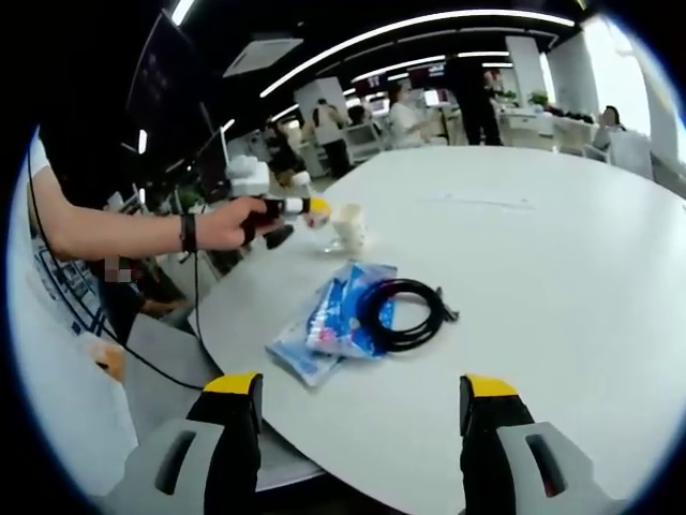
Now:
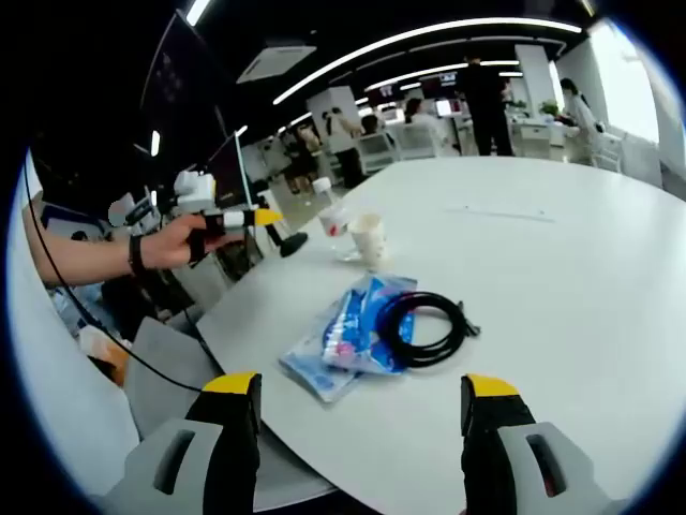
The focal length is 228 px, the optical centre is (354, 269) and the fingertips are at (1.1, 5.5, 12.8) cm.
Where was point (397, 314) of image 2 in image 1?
[378, 301]
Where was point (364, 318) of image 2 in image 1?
[346, 305]
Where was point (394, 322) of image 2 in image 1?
[375, 308]
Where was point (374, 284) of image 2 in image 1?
[355, 272]
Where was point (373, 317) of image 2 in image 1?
[354, 303]
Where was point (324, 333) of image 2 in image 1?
[308, 320]
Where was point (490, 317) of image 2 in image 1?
[469, 302]
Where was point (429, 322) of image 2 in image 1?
[408, 307]
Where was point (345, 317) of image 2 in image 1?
[328, 304]
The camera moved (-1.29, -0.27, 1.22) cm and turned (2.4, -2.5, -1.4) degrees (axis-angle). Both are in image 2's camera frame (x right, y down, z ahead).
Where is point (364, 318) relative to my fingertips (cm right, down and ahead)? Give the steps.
Match in image 1: (346, 305)
Lens distortion: small
Corrected for the turn = (346, 305) rotated by (-2.4, 2.5, 1.4) degrees = (355, 315)
Disparity in x = 355 - 364 = -9 px, too small to triangulate
Estimated depth ≈ 29.7 cm
Right of the camera = (x - centre x) · depth / focal length = (364 - 354) · 29.7 / 228 = 1.3 cm
Down from the camera = (y - centre y) · depth / focal length = (318 - 269) · 29.7 / 228 = 6.4 cm
From the fingertips = (right, down, depth) - fingertips = (1.3, 6.4, 29.7) - (1.1, 5.5, 12.8) = (0.2, 0.9, 16.9) cm
Between the fingers? no
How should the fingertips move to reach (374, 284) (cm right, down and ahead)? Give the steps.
Match in image 1: (355, 272)
Lens distortion: small
Corrected for the turn = (355, 272) rotated by (-2.4, 2.5, 1.4) degrees = (365, 282)
Disparity in x = 365 - 374 = -9 px, too small to triangulate
Estimated depth ≈ 32.5 cm
Right of the camera = (x - centre x) · depth / focal length = (374 - 354) · 32.5 / 228 = 2.9 cm
Down from the camera = (y - centre y) · depth / focal length = (284 - 269) · 32.5 / 228 = 2.1 cm
From the fingertips = (right, down, depth) - fingertips = (2.9, 2.1, 32.5) - (1.1, 5.5, 12.8) = (1.8, -3.4, 19.7) cm
Between the fingers? no
